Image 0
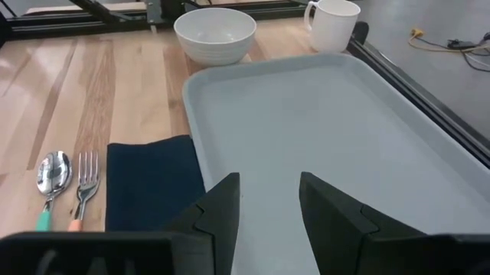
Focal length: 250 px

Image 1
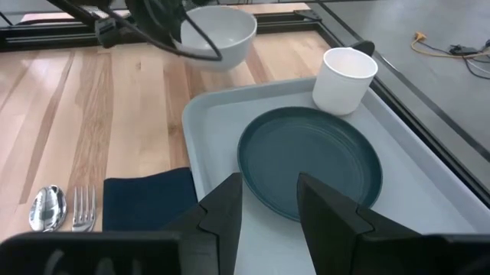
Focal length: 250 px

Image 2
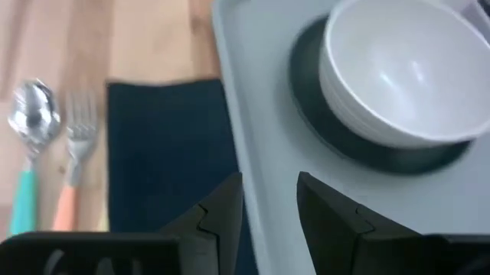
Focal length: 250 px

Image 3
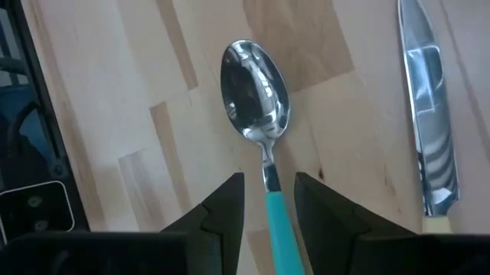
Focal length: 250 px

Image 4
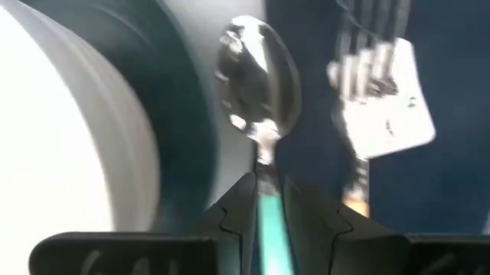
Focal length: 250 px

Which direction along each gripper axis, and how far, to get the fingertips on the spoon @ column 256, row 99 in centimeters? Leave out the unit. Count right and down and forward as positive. (-0.6, -3.2, +2.0)
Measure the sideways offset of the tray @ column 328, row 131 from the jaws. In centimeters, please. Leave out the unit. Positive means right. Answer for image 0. +11.6
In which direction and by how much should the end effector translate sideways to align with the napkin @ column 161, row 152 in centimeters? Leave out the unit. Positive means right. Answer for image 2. -8.8
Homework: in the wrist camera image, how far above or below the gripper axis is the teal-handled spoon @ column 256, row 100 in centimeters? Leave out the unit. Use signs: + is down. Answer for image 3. -2.8
